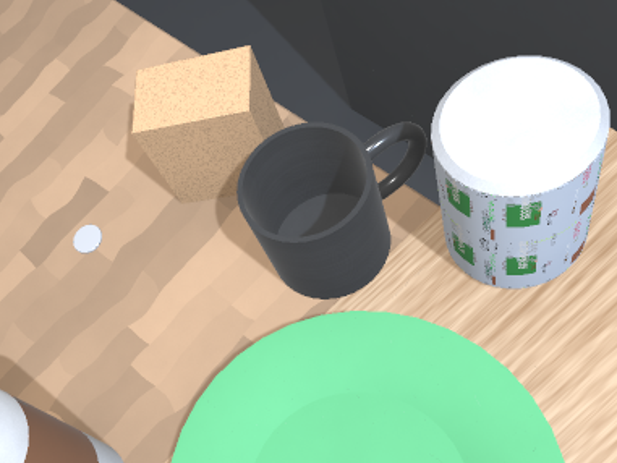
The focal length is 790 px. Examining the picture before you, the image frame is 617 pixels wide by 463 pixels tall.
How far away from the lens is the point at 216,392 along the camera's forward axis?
448 mm

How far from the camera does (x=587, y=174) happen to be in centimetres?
36.8

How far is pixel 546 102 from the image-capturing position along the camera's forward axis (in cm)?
37.7

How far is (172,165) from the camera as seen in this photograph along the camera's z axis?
1.610 ft

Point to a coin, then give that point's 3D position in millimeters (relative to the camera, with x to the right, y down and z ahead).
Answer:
(88,238), at (-152, 4, 534)

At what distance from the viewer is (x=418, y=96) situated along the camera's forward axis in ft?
3.892

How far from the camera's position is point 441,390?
16.83 inches
